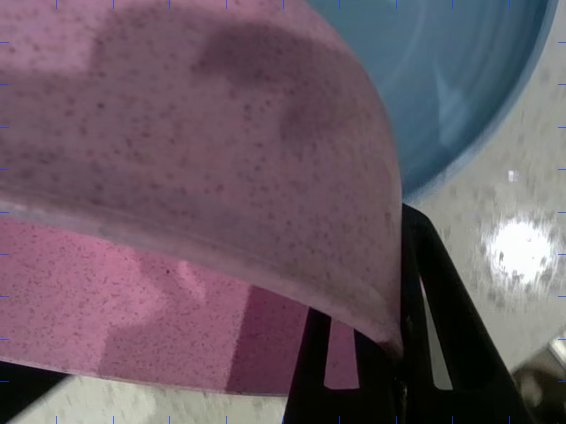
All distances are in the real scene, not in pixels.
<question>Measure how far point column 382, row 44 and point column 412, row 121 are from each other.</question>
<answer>I get 31 mm.</answer>
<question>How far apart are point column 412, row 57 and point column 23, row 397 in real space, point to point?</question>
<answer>roughly 204 mm</answer>
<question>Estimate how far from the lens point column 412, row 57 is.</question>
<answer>It's roughly 195 mm from the lens.</answer>
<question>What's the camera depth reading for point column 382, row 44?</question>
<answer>Point column 382, row 44 sits about 199 mm away.</answer>
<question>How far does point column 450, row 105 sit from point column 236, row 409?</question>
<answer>Around 141 mm.</answer>
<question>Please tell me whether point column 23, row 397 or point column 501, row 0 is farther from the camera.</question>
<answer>point column 23, row 397</answer>
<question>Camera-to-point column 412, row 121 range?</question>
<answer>Around 193 mm.</answer>
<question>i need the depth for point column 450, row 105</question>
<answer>186 mm.</answer>
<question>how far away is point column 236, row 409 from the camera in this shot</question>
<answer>211 mm from the camera.</answer>
